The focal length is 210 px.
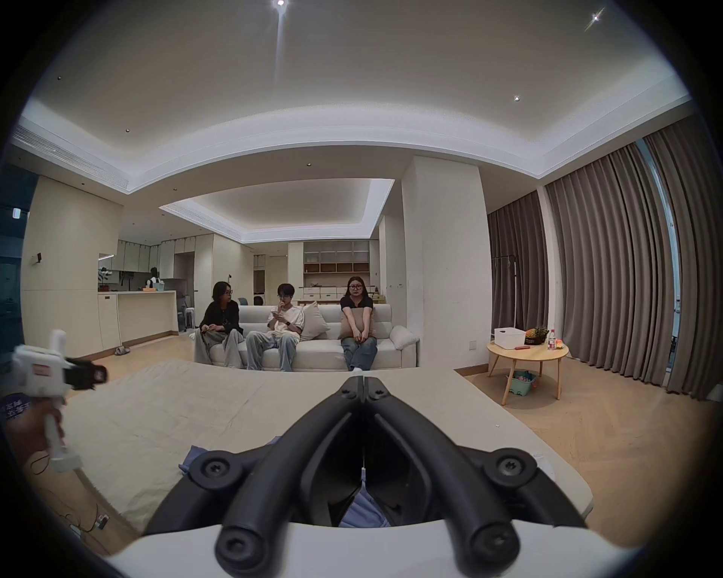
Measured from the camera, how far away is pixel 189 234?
4108 mm

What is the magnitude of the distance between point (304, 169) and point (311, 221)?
124.43 inches

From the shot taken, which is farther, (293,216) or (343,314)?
(293,216)

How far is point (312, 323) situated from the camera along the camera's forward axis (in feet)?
8.121

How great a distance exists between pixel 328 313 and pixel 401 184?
2.001 m

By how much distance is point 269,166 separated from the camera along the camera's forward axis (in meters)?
2.027

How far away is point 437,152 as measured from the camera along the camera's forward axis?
1.866 metres

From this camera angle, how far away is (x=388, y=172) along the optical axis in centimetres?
234.7

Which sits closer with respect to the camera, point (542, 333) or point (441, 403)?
point (441, 403)

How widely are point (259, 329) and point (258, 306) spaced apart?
1.130 ft

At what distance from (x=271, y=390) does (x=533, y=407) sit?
1.875 m

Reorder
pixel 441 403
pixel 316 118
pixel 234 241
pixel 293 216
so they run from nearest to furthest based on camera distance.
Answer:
pixel 441 403, pixel 316 118, pixel 293 216, pixel 234 241

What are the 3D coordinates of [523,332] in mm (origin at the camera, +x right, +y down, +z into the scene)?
(1450, 382, 1540)

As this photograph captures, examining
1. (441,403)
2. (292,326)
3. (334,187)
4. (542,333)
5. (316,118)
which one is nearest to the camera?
(441,403)

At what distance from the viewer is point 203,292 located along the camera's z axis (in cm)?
433.0

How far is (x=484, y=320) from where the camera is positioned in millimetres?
2013

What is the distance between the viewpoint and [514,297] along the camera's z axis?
306.7cm

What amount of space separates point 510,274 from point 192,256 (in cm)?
735.0

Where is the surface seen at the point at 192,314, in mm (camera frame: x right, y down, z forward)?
(-4253, 631, 4303)

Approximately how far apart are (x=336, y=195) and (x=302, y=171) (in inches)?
60.62

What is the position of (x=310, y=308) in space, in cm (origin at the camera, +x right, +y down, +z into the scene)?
(-62.7, 23.0, 259.5)

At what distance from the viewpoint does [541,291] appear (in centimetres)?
244.1

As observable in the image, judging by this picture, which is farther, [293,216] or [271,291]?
[271,291]
